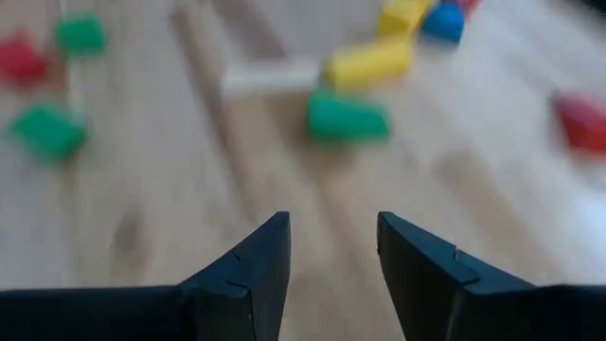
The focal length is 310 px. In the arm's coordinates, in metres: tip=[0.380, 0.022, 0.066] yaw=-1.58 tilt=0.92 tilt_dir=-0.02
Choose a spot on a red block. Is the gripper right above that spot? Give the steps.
Red block: pixel (22, 61)
Going straight down, the gripper lands at: (325, 276)
Error right in the picture ≈ -0.220 m
Error up in the picture ≈ 0.145 m
Picture right, in the arm's axes = (cos(yaw), sin(yaw)) = (cos(-1.58), sin(-1.58)) = (-0.009, -1.000)
Picture up, in the arm's axes = (-sin(yaw), cos(yaw)) = (1.000, -0.009)
Move = error right · picture right + error up · picture up = -0.220 · (-0.009, -1.000) + 0.145 · (1.000, -0.009) = (0.147, 0.219) m
Target = tip + move = (0.380, 0.022) + (0.147, 0.219) = (0.527, 0.241) m
Distance to move = √(0.147² + 0.219²) = 0.264 m
Lined up (within 0.02 m)? 0.264 ≥ 0.02, so no
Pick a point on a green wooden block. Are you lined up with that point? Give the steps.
Green wooden block: pixel (53, 136)
Going straight down, the gripper lands at: (325, 276)
Error right in the picture ≈ -0.171 m
Error up in the picture ≈ 0.078 m
Picture right, in the arm's axes = (cos(yaw), sin(yaw)) = (cos(-1.58), sin(-1.58)) = (-0.009, -1.000)
Picture up, in the arm's axes = (-sin(yaw), cos(yaw)) = (1.000, -0.009)
Move = error right · picture right + error up · picture up = -0.171 · (-0.009, -1.000) + 0.078 · (1.000, -0.009) = (0.080, 0.170) m
Target = tip + move = (0.380, 0.022) + (0.080, 0.170) = (0.460, 0.192) m
Distance to move = √(0.080² + 0.170²) = 0.188 m
Lined up (within 0.02 m)? 0.188 ≥ 0.02, so no
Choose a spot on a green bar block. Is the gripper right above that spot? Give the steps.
Green bar block: pixel (346, 118)
Going straight down, the gripper lands at: (325, 276)
Error right in the picture ≈ 0.015 m
Error up in the picture ≈ 0.101 m
Picture right, in the arm's axes = (cos(yaw), sin(yaw)) = (cos(-1.58), sin(-1.58)) = (-0.009, -1.000)
Picture up, in the arm's axes = (-sin(yaw), cos(yaw)) = (1.000, -0.009)
Move = error right · picture right + error up · picture up = 0.015 · (-0.009, -1.000) + 0.101 · (1.000, -0.009) = (0.101, -0.016) m
Target = tip + move = (0.380, 0.022) + (0.101, -0.016) = (0.481, 0.006) m
Distance to move = √(0.101² + (-0.016)²) = 0.102 m
Lined up (within 0.02 m)? 0.102 ≥ 0.02, so no
